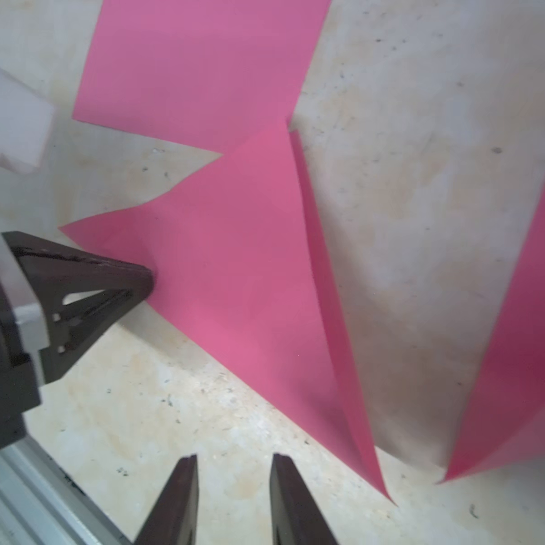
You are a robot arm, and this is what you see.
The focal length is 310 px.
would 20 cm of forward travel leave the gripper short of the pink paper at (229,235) no
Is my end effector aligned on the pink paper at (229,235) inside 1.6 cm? no
